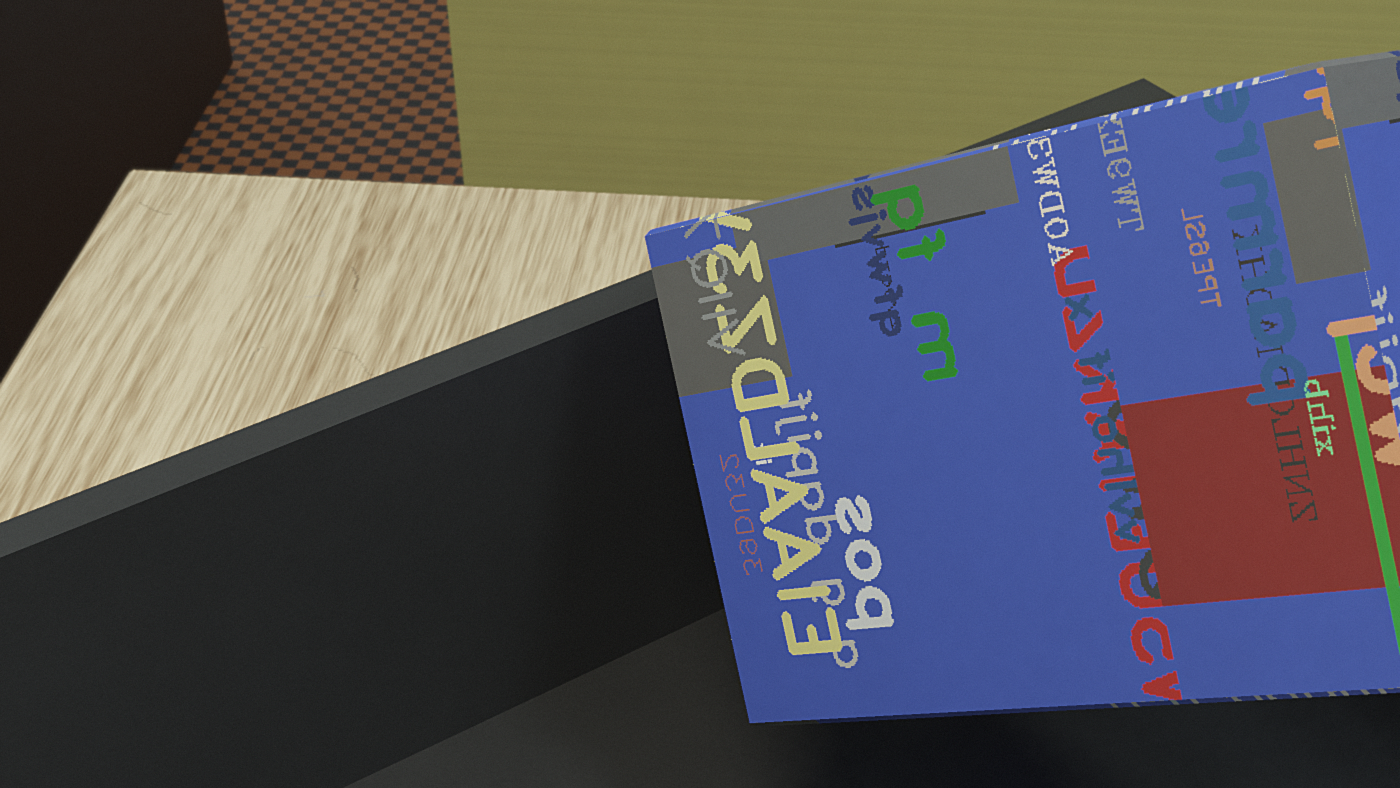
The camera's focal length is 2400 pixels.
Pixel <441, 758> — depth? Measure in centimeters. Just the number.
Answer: 40.2
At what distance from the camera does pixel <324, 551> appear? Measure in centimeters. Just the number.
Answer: 36.9
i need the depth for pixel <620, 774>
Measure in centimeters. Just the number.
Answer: 39.8
